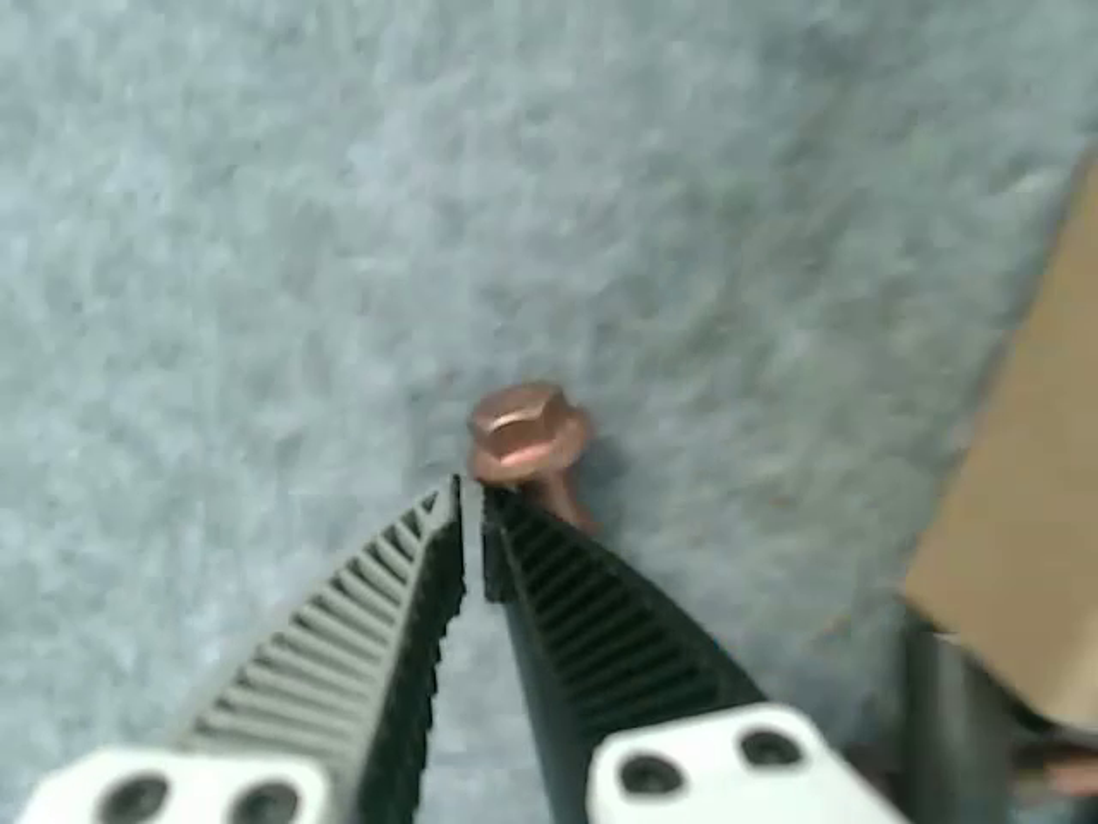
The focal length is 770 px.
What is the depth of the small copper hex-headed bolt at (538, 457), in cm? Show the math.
Actual span ≈ 1.6 cm
Opposite edges: (468, 459), (578, 456)
Span in the image = √((578 - 468)² + (459 - 456)²) = 110 px
Distance = focal length · actual span / span in the image = 770 · 1.6 / 110 = 11.2 cm
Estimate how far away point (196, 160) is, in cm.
10.8
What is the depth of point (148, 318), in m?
0.11
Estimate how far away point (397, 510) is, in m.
0.12
